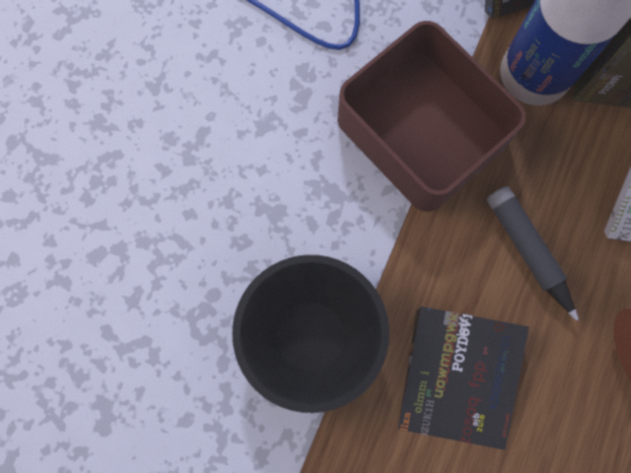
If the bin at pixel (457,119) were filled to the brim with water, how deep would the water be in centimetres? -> 3.4
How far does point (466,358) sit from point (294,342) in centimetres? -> 9.6
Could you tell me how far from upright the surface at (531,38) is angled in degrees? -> 0
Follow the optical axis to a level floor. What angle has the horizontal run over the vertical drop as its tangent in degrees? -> 13
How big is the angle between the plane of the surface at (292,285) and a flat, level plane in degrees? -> 58
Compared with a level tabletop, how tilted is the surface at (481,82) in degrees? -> 90
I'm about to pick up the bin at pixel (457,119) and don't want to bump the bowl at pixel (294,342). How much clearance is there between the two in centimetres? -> 5.8
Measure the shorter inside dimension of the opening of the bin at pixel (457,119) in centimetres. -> 7.1
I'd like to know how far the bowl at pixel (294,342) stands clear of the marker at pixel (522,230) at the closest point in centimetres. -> 9.2
